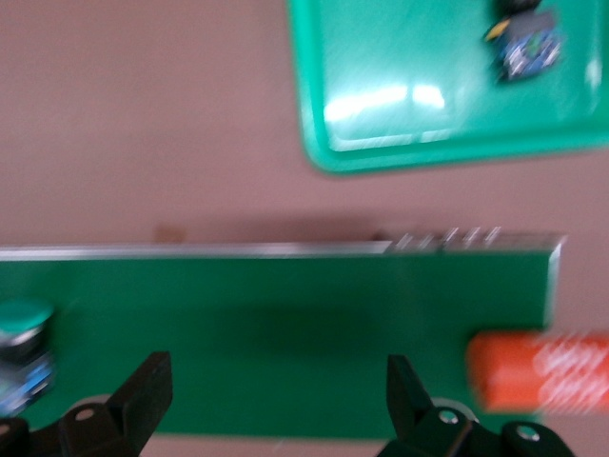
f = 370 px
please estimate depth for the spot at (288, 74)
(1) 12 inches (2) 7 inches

(1) 12 inches

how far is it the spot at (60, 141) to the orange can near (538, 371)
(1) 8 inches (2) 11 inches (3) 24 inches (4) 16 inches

(4) 16 inches

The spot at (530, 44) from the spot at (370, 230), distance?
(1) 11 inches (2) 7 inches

(2) 7 inches

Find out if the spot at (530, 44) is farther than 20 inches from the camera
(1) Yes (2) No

(2) No

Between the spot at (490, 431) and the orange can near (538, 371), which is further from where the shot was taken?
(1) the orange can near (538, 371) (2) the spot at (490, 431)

(1) the orange can near (538, 371)

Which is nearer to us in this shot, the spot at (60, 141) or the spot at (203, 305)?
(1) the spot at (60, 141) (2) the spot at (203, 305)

(2) the spot at (203, 305)

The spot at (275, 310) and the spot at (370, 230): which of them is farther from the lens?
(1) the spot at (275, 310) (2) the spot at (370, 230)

(2) the spot at (370, 230)

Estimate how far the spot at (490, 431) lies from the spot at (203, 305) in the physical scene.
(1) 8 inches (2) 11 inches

(1) 8 inches

